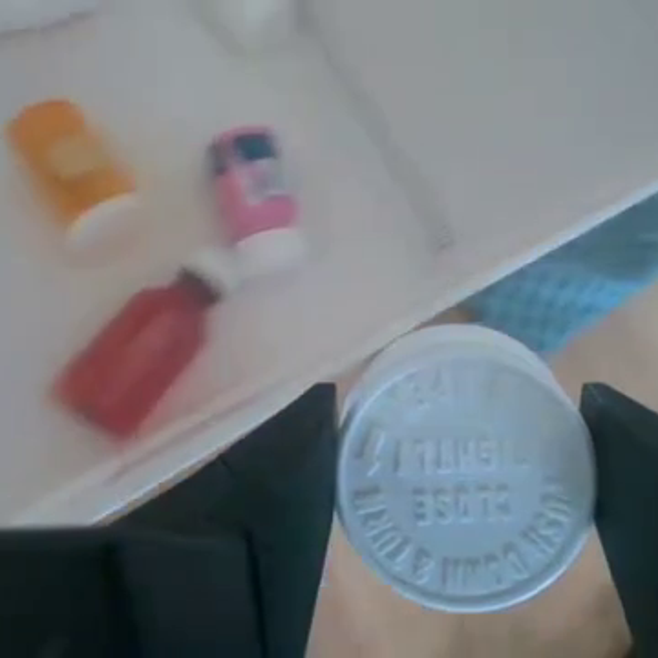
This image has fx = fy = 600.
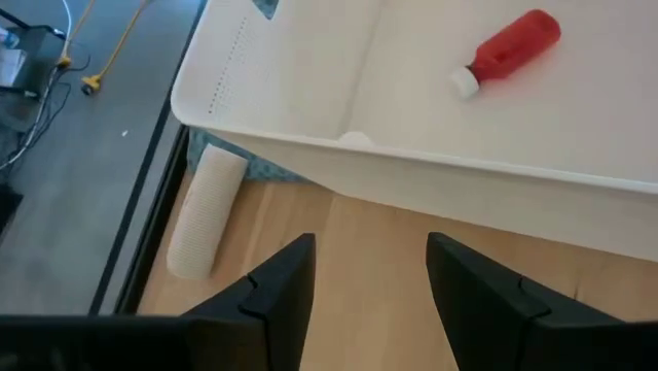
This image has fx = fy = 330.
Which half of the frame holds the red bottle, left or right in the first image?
left
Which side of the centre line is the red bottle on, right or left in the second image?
right
